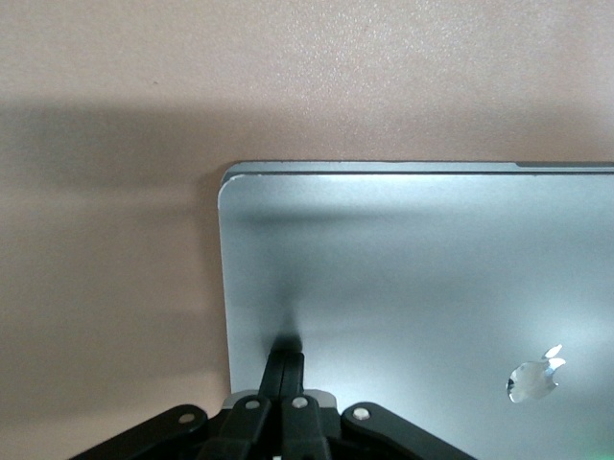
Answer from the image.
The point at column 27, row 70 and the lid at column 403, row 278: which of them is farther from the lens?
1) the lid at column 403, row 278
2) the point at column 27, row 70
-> 1)
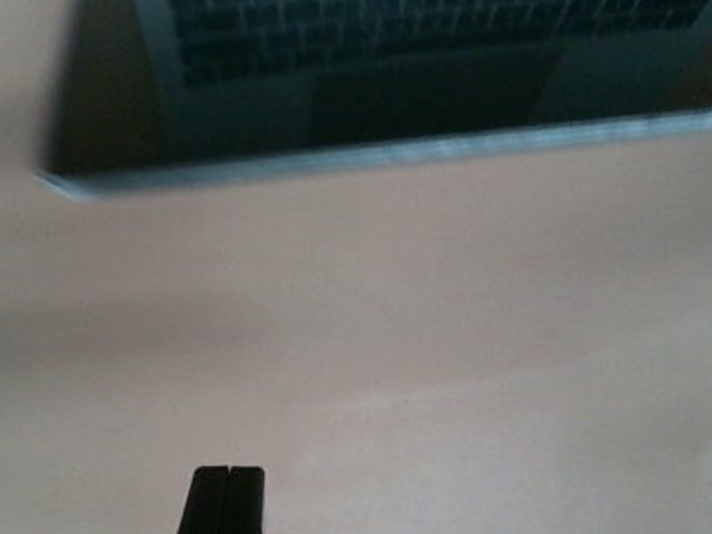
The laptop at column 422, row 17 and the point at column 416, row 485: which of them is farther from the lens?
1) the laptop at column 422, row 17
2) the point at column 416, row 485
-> 2)
